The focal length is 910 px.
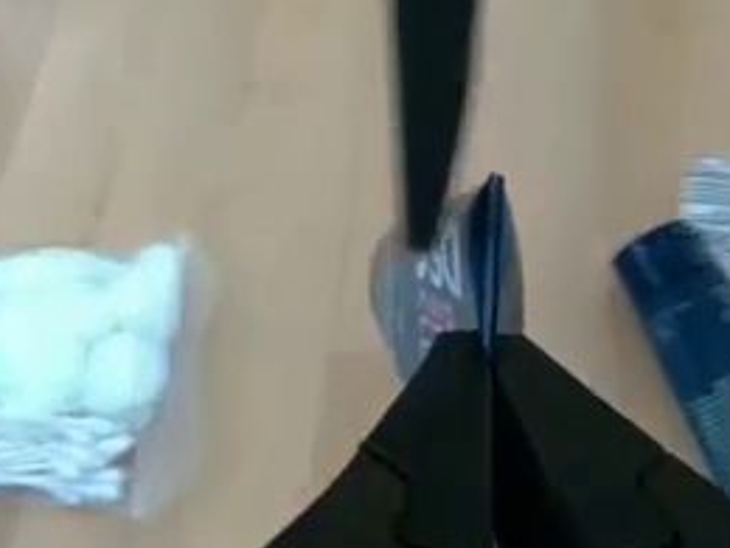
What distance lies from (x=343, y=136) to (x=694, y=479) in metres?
0.29

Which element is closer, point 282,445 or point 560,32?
point 282,445

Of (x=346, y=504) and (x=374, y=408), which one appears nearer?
(x=346, y=504)

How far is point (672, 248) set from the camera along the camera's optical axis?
27.3 cm

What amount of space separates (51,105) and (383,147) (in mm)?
144

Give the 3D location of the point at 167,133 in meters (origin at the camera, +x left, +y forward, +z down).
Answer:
(0.078, 0.363, -0.056)

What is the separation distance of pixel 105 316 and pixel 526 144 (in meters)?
0.16

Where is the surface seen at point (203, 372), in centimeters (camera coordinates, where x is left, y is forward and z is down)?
(5.4, 31.1, 3.2)

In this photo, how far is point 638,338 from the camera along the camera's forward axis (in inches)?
11.36

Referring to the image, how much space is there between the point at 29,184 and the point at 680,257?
247 millimetres

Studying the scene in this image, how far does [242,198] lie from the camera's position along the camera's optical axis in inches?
13.45

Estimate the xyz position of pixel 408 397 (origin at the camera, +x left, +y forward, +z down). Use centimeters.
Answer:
(-0.4, 8.7, 1.2)

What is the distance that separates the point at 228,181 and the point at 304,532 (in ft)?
0.96

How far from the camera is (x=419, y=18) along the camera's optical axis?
0.309ft

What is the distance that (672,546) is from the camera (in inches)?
2.41

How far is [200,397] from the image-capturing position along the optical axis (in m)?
0.31

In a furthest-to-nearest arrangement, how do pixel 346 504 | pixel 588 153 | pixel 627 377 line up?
pixel 588 153
pixel 627 377
pixel 346 504

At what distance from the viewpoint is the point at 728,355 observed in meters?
0.26

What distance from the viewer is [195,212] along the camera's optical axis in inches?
13.49

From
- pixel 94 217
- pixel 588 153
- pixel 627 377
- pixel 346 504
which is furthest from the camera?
pixel 94 217

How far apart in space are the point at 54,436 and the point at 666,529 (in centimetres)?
25.6

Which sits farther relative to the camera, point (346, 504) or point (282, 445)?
point (282, 445)

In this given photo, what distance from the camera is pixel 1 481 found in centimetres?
29.3
